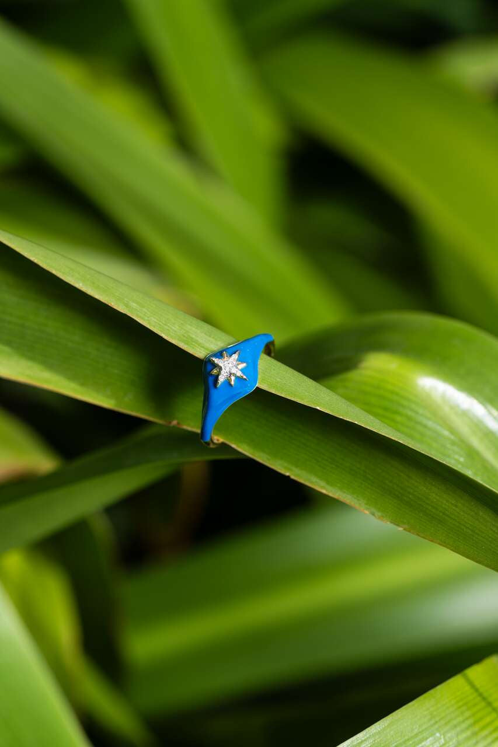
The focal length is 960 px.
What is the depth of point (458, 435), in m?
0.166
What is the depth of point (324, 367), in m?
0.194
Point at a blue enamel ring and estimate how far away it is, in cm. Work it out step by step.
Pixel: (230, 378)
Opposite edges: (200, 439), (257, 335)
Apparent span = √((257 − 200)² + (439 − 335)²) = 119 px
Real span ≈ 2.0 cm
Depth = focal length × real span ÷ apparent span = 960 × 2.0 ÷ 119 = 16.1 cm
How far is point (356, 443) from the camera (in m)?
0.161
